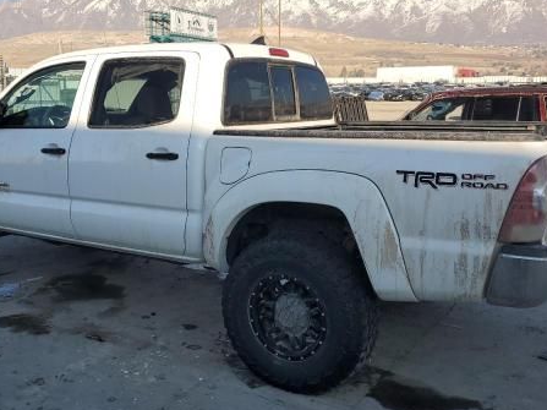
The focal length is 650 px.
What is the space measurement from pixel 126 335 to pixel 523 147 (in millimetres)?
2920

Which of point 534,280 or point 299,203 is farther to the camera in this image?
point 299,203

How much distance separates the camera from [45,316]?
4.90 m

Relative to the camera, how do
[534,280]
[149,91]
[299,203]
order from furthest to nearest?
[149,91] → [299,203] → [534,280]

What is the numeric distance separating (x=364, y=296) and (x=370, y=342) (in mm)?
263

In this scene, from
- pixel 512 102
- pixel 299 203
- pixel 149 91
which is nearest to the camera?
pixel 299 203

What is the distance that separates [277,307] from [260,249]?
13.8 inches

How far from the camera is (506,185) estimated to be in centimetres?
298

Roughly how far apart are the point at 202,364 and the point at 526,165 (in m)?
2.29

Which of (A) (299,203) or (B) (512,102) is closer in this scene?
(A) (299,203)

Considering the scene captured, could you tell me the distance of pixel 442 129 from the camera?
464 centimetres

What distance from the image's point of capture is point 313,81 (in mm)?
5144

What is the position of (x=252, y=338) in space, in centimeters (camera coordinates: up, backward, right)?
(-78, -377, -12)

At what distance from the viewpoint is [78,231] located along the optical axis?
457 centimetres

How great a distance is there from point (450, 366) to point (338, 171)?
1.64m

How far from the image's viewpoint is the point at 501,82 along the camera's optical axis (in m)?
74.3

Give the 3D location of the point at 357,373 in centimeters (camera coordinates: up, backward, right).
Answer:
(-102, -392, 51)

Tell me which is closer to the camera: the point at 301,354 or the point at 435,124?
the point at 301,354

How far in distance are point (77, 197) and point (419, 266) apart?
247 cm

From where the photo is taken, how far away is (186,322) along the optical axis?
485 cm

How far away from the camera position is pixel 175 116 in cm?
406

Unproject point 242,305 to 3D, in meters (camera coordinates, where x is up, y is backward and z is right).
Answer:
(-0.58, -3.76, -0.18)

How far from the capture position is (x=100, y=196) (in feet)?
14.3
